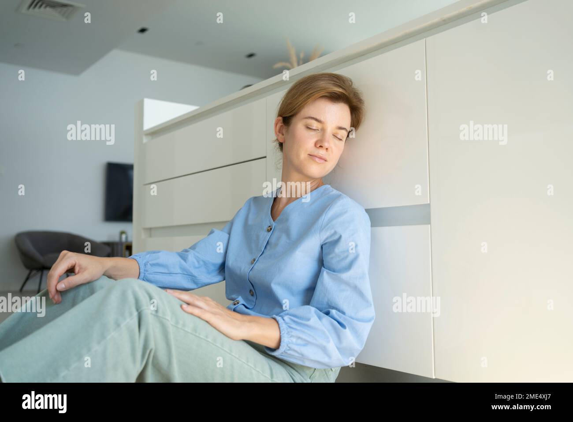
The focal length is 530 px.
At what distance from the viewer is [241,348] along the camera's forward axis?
3.72 feet

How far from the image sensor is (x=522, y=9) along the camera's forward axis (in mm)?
1263

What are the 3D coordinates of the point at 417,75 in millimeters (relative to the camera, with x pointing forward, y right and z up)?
(1497, 370, 383)

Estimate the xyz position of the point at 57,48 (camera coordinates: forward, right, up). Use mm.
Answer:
(5984, -2579, 1828)

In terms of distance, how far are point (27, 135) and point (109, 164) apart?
1.03 metres

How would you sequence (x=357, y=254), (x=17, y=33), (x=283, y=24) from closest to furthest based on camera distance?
(x=357, y=254) < (x=17, y=33) < (x=283, y=24)

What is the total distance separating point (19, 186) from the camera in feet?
21.6

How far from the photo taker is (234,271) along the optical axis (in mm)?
1556

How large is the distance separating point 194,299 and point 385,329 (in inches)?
25.1

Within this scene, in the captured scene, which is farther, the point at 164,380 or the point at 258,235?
the point at 258,235

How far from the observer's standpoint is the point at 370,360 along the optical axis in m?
1.57

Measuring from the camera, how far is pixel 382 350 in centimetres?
153

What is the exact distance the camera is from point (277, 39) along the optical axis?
23.1ft

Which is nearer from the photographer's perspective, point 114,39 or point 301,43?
point 114,39

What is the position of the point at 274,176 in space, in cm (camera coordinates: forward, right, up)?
(206, -5, 13)

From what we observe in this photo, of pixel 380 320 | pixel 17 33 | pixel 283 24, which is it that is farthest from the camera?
pixel 283 24

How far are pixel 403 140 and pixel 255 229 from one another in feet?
1.66

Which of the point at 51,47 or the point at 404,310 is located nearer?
the point at 404,310

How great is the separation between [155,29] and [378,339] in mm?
6115

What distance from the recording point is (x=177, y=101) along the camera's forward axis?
773 cm

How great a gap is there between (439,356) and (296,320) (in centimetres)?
46

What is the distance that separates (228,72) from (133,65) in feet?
4.92

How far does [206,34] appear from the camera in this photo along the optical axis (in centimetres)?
686
